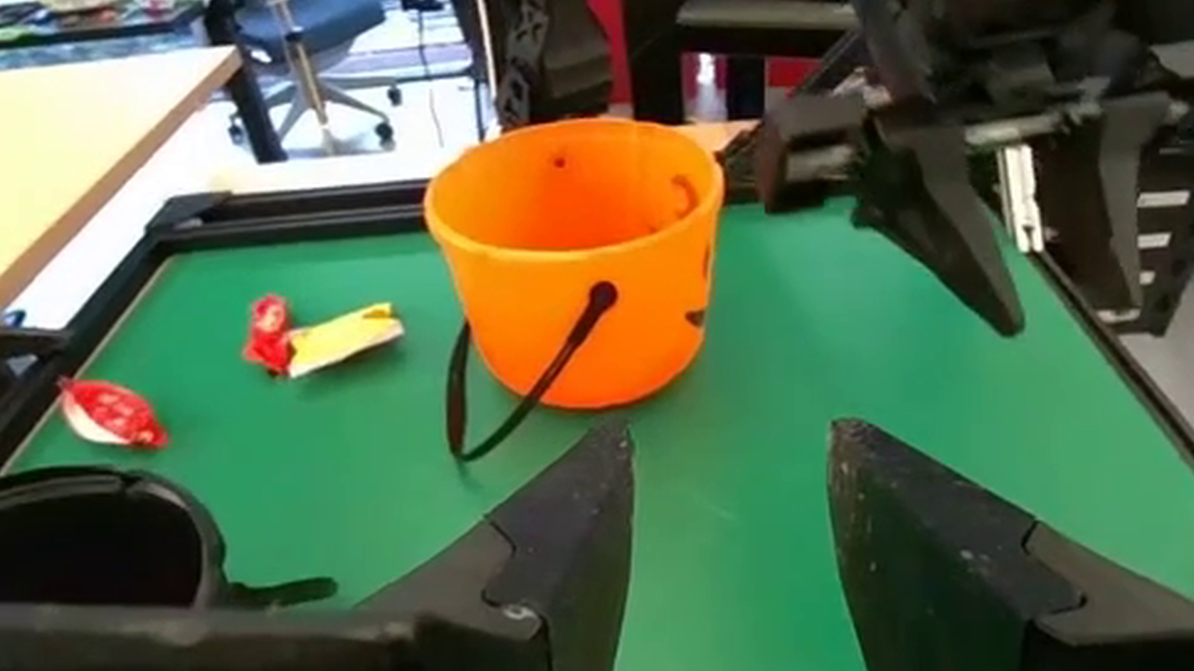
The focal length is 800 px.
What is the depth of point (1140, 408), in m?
0.480
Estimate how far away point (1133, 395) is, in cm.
48.8
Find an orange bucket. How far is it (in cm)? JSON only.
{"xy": [573, 205], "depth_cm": 57.1}
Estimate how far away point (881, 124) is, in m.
0.291
